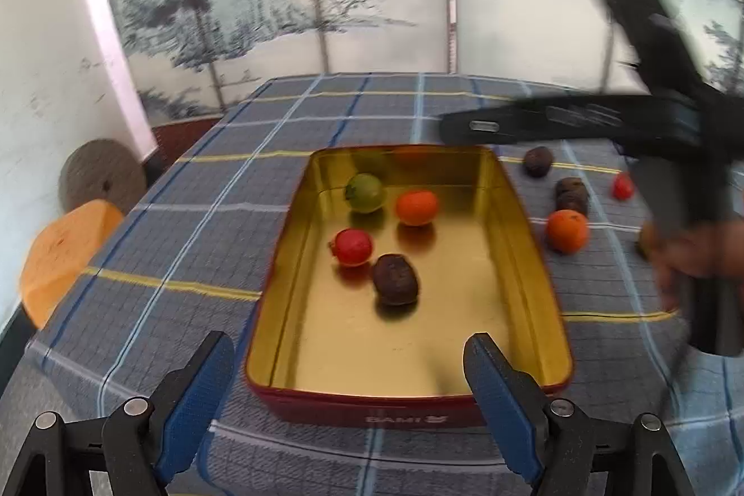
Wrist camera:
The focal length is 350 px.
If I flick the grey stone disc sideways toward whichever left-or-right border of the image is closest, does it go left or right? left
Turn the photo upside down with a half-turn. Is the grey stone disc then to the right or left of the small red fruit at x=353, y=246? right
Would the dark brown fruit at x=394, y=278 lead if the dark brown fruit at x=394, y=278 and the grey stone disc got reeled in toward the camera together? yes
